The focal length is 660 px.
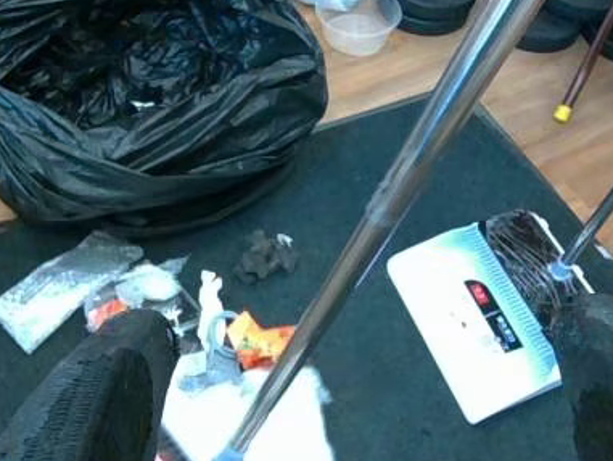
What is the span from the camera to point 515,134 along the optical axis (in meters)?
1.159

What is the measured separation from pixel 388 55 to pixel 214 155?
1.701 ft

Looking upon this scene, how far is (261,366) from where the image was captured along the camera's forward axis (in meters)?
0.849

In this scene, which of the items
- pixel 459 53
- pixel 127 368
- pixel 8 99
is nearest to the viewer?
pixel 127 368

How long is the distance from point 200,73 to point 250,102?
204 mm

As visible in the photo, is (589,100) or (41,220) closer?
(41,220)

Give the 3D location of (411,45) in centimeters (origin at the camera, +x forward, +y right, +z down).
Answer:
(128.5, 20.9, -36.8)

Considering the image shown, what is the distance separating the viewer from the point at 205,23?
1067 millimetres

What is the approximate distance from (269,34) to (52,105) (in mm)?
332

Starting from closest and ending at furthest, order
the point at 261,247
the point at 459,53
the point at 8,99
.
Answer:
the point at 459,53
the point at 8,99
the point at 261,247

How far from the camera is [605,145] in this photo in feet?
3.803

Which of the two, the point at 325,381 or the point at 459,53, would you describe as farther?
the point at 325,381

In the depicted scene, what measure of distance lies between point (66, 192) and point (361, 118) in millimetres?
551

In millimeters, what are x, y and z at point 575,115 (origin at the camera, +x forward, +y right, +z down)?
(1203, 506, -217)

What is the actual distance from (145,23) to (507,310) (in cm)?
72.1

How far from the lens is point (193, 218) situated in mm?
957

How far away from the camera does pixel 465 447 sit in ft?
2.703

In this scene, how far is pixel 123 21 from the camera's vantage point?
3.357ft

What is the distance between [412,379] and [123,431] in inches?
32.63

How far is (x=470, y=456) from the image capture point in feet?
2.682

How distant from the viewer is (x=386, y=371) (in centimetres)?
87.8

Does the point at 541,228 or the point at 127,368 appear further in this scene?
the point at 541,228

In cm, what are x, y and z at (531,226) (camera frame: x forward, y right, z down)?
(93.2, 32.7, -0.6)
